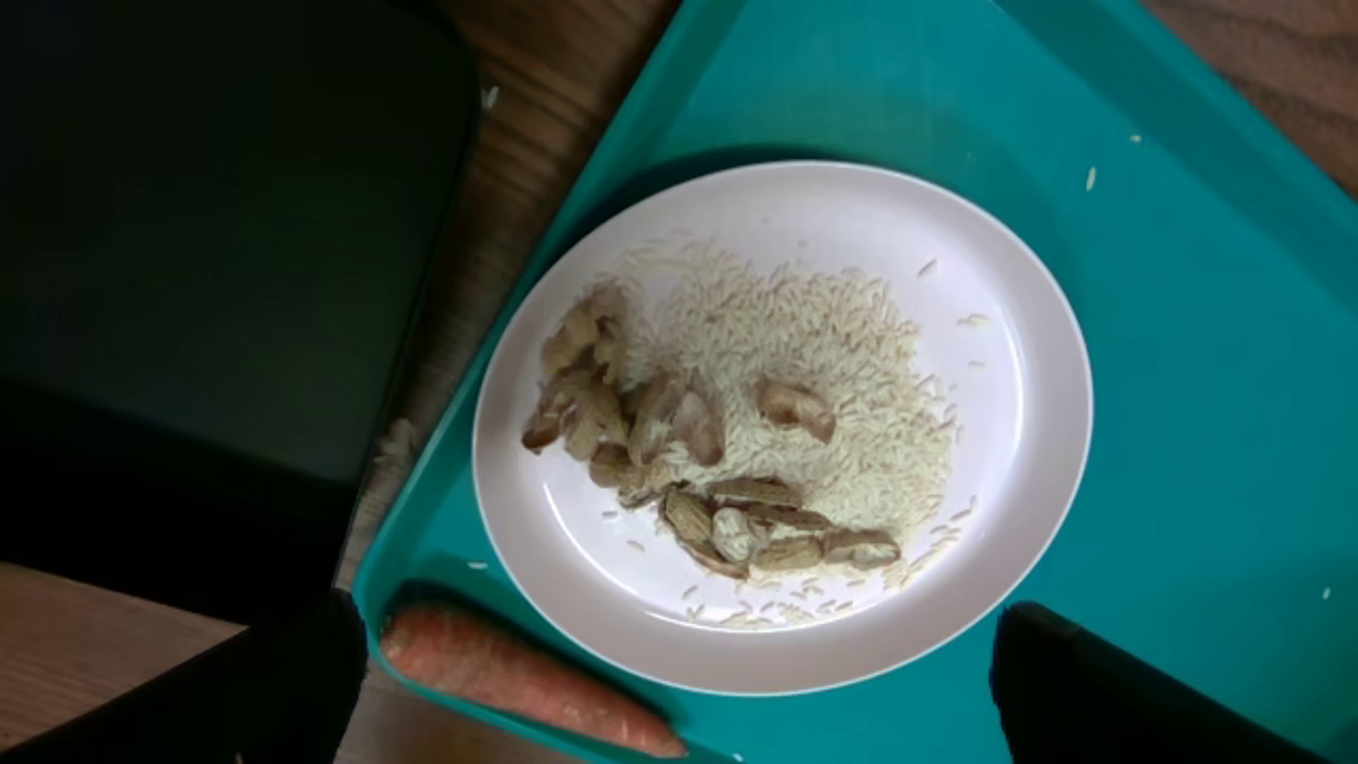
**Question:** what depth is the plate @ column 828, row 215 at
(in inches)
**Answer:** Roughly 7.4 in from the viewpoint.

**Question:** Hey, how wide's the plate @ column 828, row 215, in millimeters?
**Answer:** 183 mm wide.

